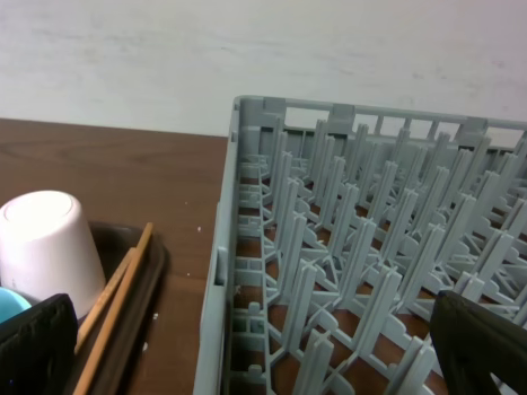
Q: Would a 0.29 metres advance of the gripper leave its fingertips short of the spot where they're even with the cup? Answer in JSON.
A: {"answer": false}
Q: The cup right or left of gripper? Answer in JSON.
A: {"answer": "left"}
